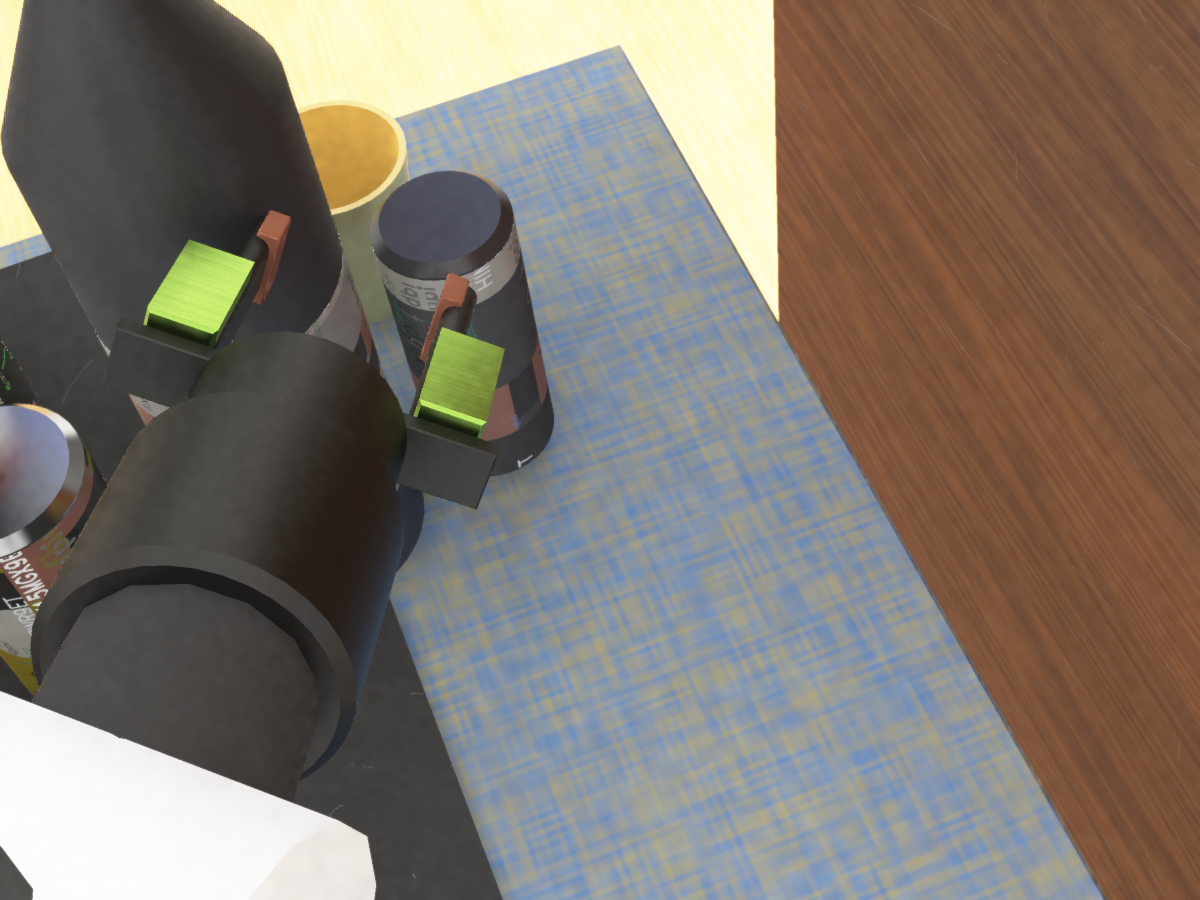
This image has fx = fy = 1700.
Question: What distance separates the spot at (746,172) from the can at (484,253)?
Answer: 1087 millimetres

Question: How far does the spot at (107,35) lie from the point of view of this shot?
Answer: 470 millimetres

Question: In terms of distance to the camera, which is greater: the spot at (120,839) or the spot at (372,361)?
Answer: The spot at (372,361)

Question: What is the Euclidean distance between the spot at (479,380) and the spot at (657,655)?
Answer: 218 millimetres

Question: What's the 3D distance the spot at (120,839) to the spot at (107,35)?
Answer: 266 millimetres

